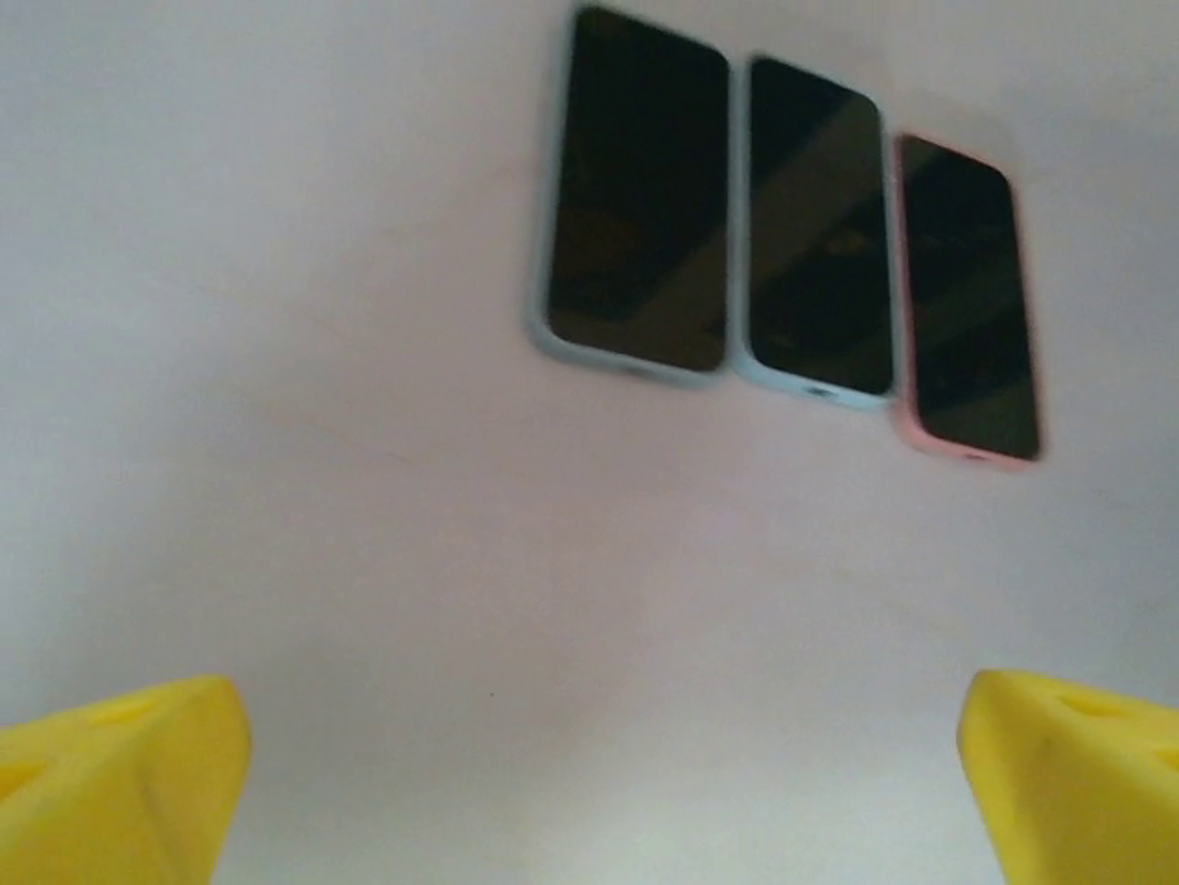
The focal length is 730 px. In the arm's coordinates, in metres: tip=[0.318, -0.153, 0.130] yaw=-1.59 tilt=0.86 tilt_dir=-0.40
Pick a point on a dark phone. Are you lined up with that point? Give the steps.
Dark phone: at (820, 290)
Going straight down, the gripper lands at: (431, 702)
Error right in the image ≈ 0.136 m
Error up in the image ≈ 0.149 m
Image right, in the arm's axes = (cos(yaw), sin(yaw)) = (cos(-1.59), sin(-1.59)) = (-0.019, -1.000)
Image up, in the arm's axes = (-sin(yaw), cos(yaw)) = (1.000, -0.019)
Move = error right * image right + error up * image up = 0.136 * (-0.019, -1.000) + 0.149 * (1.000, -0.019) = (0.146, -0.139) m
New position = tip + move = (0.318, -0.153) + (0.146, -0.139) = (0.464, -0.292) m
Length of the move = sqrt(0.146^2 + (-0.139)^2) = 0.202 m
Lined up (within 0.02 m)? 0.202 >= 0.02, so no
